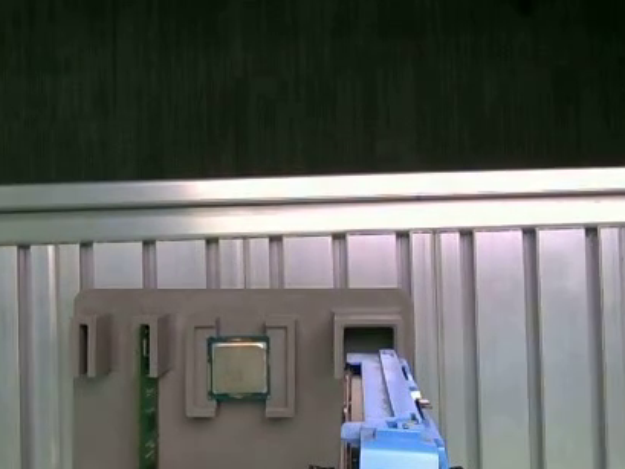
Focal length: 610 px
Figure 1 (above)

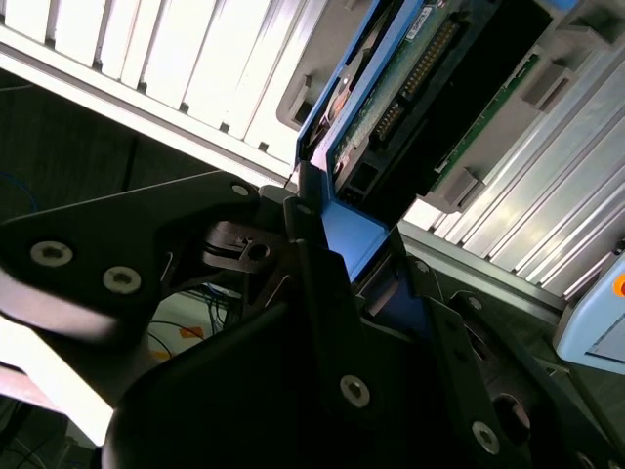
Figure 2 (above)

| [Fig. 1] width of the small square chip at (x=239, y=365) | 3.6 centimetres |
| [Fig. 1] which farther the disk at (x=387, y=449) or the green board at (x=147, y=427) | the green board |
